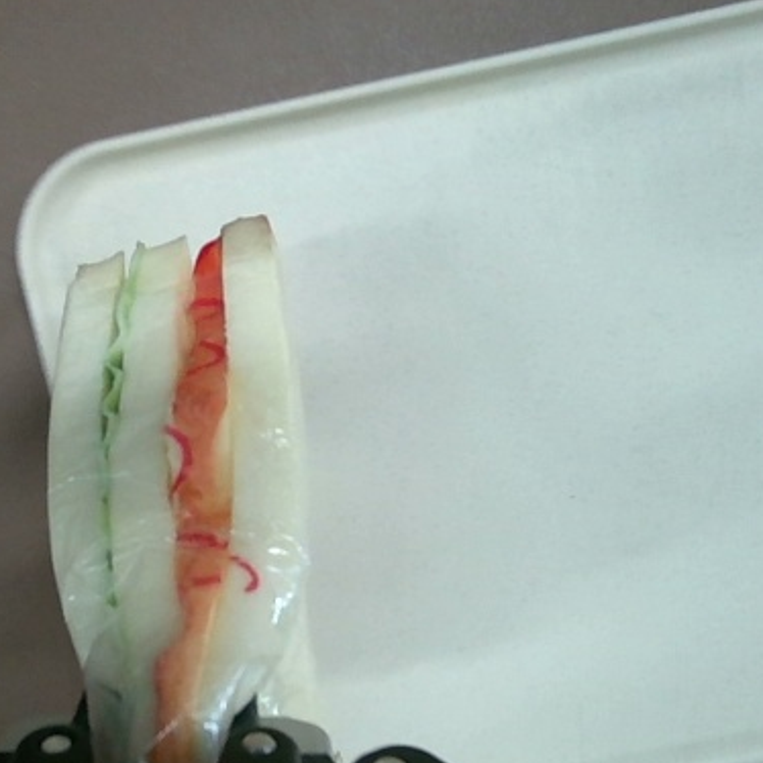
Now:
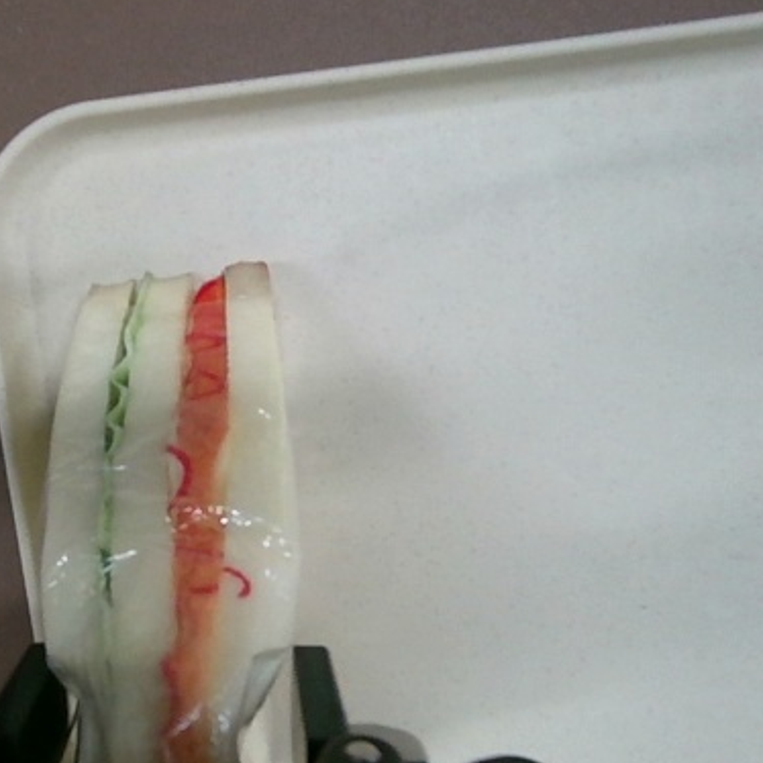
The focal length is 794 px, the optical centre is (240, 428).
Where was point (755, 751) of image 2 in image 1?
[668, 600]
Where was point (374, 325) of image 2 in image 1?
[348, 300]
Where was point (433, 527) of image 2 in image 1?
[408, 453]
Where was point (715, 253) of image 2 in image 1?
[602, 221]
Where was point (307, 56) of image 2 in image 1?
[276, 94]
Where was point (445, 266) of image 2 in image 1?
[399, 249]
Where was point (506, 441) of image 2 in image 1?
[458, 380]
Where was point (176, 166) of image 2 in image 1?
[182, 189]
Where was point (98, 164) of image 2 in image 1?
[121, 193]
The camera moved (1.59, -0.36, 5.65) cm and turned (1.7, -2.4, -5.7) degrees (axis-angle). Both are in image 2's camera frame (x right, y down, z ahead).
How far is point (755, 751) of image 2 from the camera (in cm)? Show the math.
Match in image 1: (668, 600)
Lens distortion: small
Corrected for the turn = (668, 600) rotated by (-1.7, 2.4, 5.7) degrees = (694, 674)
Shift in y = 674 − 751 = -77 px
Pixels from centre = 674 − 428 = 246 px
Depth = (focal length × move down − pixels from centre × move ahead) / shift = (794 × (-0.36) − 246 × 5.65) / (-77) = (-285.84 − 1389.9) / (-77) = -1675.74 / (-77) = 21.8 cm
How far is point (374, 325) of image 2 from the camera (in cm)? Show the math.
Match in image 1: (348, 300)
Lens distortion: small
Corrected for the turn = (348, 300) rotated by (-1.7, 2.4, 5.7) degrees = (393, 336)
Shift in x = 393 − 374 = 19 px
Pixels from centre = 393 − 240 = 153 px
Depth = (focal length × move right − pixels from centre × move ahead) / shift = (794 × 1.59 − 153 × 5.65) / 19 = (1262.46 − 864.45) / 19 = 398.01 / 19 = 20.9 cm
